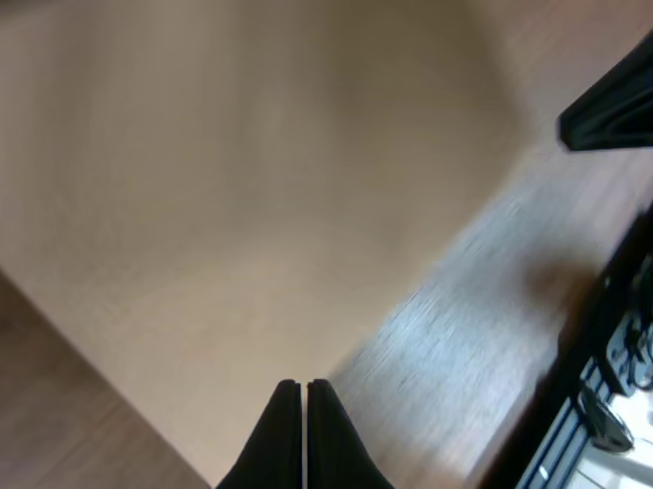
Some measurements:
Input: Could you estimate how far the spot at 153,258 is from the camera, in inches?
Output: 8.5 inches
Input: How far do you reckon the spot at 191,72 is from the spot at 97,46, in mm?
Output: 44 millimeters
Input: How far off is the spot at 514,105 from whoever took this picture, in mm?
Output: 362 millimeters
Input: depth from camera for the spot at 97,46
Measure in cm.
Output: 20.2 centimeters
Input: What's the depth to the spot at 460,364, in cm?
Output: 33.1 centimeters
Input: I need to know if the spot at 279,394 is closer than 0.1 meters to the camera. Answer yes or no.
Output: yes
